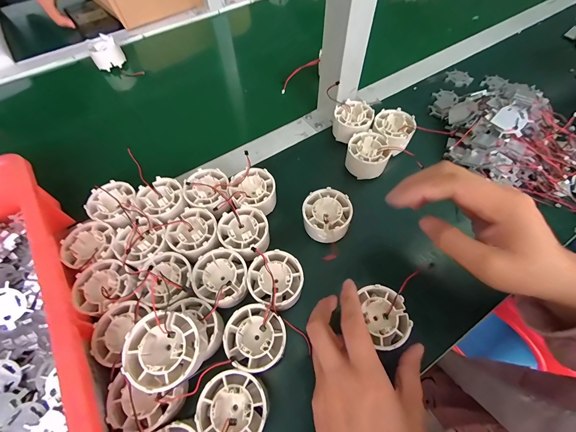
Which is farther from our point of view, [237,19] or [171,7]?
[237,19]

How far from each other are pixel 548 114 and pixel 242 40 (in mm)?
694

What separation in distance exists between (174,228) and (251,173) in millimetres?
104

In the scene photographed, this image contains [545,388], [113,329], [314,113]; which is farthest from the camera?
[314,113]

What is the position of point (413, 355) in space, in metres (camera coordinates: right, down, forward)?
(0.100, 0.112, 0.213)

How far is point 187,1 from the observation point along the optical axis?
593mm

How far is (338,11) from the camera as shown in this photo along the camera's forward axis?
0.288 meters

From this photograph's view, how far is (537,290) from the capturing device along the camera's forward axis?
7.14 inches

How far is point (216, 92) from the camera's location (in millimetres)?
741

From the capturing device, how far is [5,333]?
0.803 feet

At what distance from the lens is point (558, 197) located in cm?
31.0

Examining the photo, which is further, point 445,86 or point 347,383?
point 445,86

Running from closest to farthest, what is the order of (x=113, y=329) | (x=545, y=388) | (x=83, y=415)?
(x=83, y=415) < (x=113, y=329) < (x=545, y=388)

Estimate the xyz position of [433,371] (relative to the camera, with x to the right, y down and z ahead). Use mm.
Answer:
(211, 225, 386)

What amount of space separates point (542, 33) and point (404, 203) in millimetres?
621

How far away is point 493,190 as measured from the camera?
172mm

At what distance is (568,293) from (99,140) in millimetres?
845

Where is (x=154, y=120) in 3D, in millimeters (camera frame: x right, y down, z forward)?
(-354, -251, 703)

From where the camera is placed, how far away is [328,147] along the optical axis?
39.7cm

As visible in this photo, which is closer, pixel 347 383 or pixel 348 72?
pixel 347 383

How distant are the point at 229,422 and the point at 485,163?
0.369m

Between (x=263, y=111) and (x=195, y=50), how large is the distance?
0.245 m

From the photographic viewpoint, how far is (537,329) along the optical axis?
227mm
